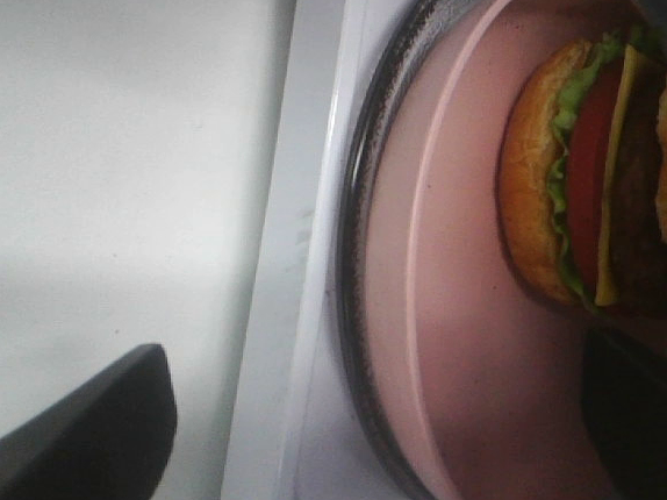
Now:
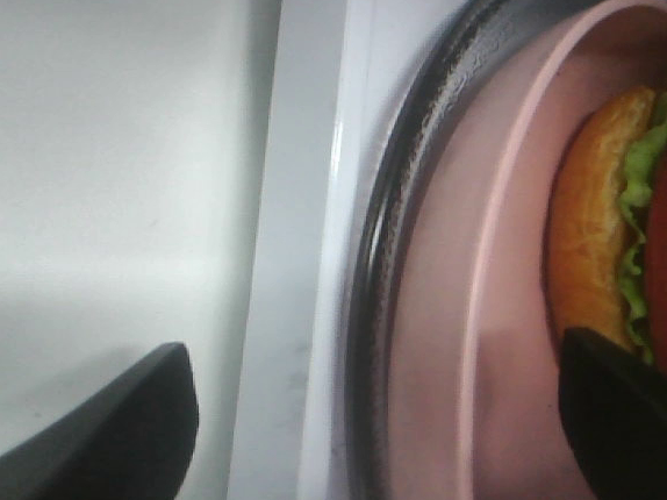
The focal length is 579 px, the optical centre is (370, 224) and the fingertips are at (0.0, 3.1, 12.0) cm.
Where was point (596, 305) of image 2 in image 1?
[530, 204]
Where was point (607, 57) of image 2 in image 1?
[559, 15]
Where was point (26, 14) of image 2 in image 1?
out of view
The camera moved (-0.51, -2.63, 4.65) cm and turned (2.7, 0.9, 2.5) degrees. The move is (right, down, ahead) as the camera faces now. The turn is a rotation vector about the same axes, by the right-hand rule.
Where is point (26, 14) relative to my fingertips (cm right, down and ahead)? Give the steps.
In image 1: out of view, so can't triangulate
Depth ~ 11.6 cm
Right of the camera = (x - centre x) * depth / focal length = (26 - 370) * 11.6 / 579 = -6.9 cm
Down from the camera = (y - centre y) * depth / focal length = (14 - 224) * 11.6 / 579 = -4.2 cm
Offset = (right, down, depth) - fingertips = (-6.9, -4.2, 11.6) - (0.0, 3.1, 12.0) = (-6.9, -7.3, -0.4) cm
Would the fingertips close on that exact spot? no
